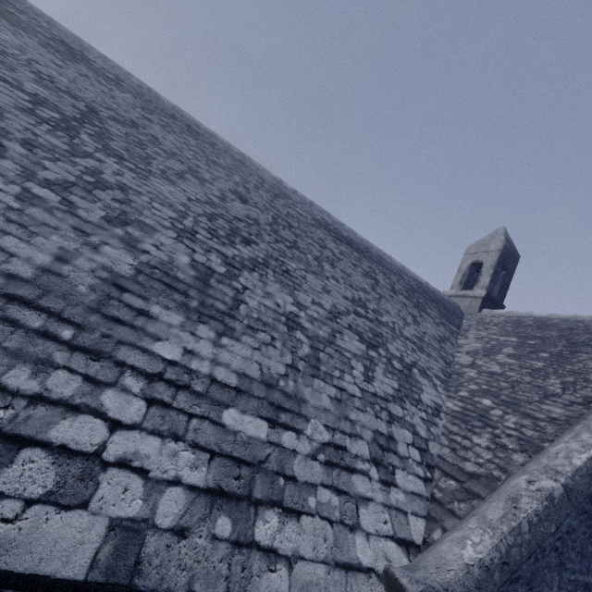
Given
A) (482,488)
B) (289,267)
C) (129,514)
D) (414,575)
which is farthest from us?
(289,267)

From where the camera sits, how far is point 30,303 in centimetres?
270

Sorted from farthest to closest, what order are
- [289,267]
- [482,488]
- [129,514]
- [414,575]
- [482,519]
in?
1. [289,267]
2. [482,488]
3. [482,519]
4. [414,575]
5. [129,514]

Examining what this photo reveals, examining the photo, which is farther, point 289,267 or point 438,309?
point 438,309

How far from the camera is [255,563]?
2.41 meters

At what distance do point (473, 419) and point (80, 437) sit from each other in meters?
5.90

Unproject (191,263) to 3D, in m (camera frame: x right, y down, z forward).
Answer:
(-1.52, -0.48, 4.29)

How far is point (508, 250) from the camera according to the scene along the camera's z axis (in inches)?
468

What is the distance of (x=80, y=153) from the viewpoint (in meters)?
4.48

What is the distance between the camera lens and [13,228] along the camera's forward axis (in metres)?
3.05

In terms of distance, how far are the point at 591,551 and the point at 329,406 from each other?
3.69m

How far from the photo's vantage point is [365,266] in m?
8.59

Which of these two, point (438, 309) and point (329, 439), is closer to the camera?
point (329, 439)

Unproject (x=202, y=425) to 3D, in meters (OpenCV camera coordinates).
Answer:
(-0.92, 1.26, 2.89)

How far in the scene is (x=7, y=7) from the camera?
652cm

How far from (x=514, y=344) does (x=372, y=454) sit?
20.2 feet

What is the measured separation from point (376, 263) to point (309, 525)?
25.6 feet

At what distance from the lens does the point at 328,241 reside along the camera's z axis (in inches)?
324

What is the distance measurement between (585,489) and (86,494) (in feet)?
17.4

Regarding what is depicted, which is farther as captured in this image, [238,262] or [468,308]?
[468,308]

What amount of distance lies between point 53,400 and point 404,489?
4.07 metres

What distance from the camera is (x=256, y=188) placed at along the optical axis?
7.88 m

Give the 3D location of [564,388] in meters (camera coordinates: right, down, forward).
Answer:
(5.04, 1.74, 5.55)
